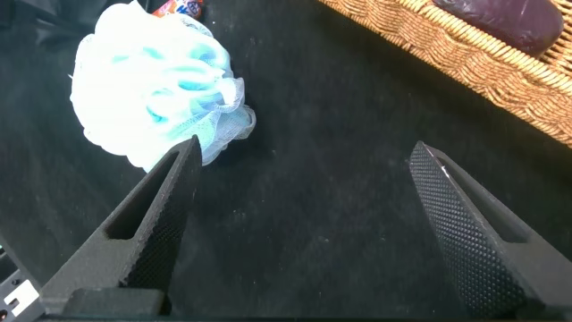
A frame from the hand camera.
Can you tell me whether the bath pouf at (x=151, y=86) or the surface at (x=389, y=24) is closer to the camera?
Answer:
the bath pouf at (x=151, y=86)
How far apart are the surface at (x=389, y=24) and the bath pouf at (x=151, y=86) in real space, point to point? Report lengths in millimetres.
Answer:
193 mm
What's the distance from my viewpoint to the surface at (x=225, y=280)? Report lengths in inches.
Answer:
11.3 in
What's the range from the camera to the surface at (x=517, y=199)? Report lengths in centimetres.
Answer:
22.4 cm
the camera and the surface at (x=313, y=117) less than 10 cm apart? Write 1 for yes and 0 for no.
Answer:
0
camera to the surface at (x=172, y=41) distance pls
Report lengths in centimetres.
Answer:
21.7 cm
